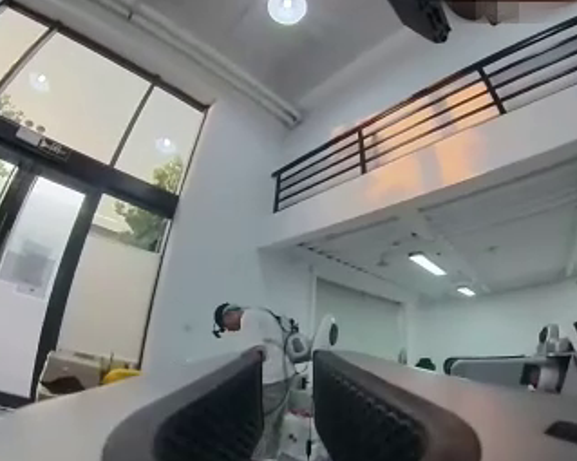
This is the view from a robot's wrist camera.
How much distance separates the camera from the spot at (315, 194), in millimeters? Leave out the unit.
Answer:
3680
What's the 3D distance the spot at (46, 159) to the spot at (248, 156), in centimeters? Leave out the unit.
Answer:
280.3
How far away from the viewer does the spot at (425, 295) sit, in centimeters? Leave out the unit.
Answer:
676.5
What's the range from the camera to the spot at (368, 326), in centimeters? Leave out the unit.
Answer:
537.4
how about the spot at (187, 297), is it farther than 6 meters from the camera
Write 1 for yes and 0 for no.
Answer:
0
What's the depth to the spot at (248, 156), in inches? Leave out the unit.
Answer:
166.6
